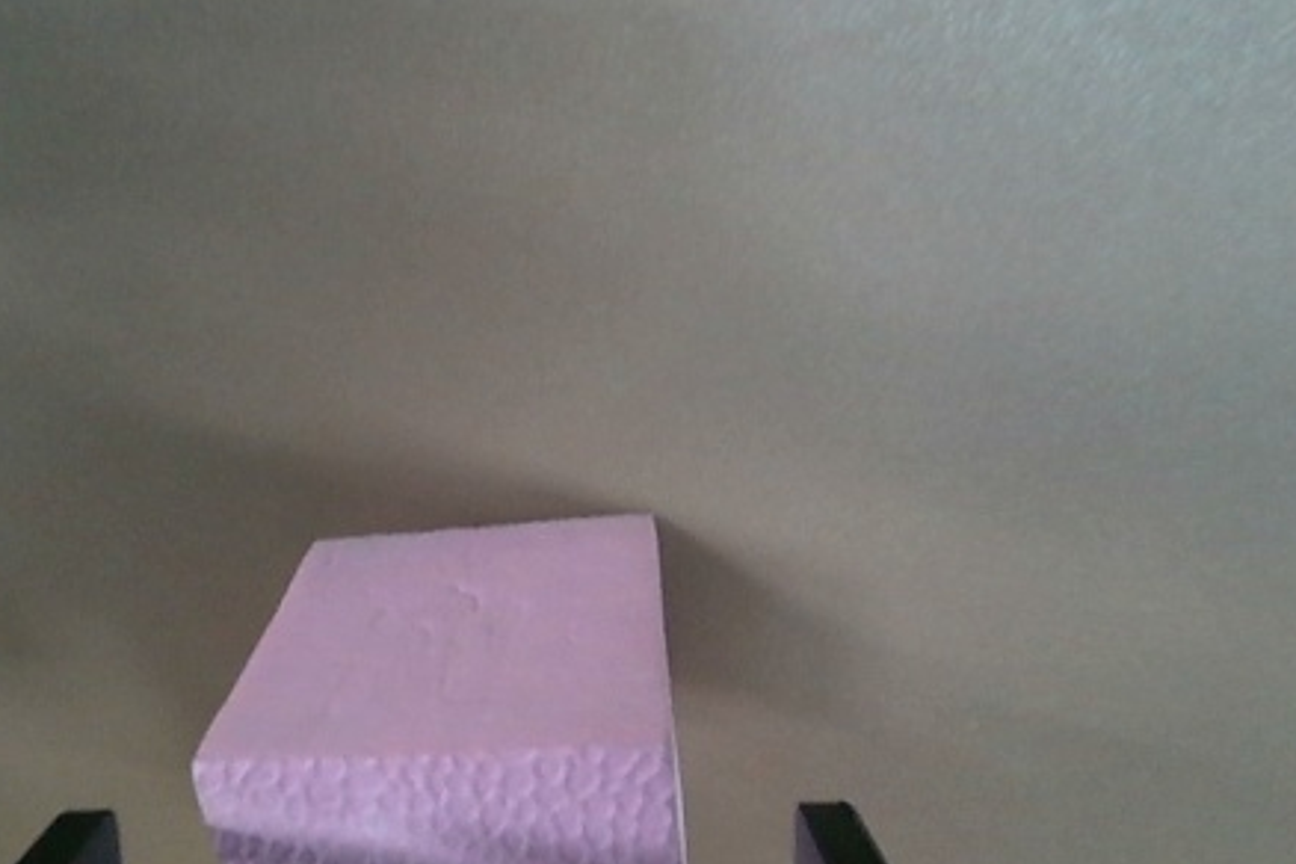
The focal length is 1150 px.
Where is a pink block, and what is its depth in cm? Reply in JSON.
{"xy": [460, 829], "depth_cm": 13.6}
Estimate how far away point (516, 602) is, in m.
0.17
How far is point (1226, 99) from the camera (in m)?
0.16
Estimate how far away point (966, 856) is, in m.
0.21
